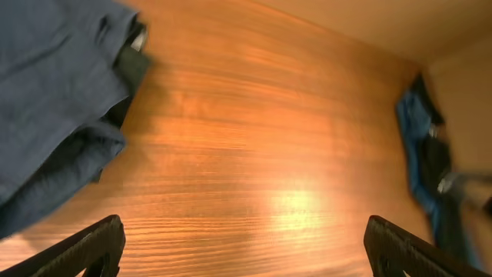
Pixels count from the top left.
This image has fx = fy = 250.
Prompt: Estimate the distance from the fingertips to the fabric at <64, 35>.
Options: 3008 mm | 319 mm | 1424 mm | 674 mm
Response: 319 mm

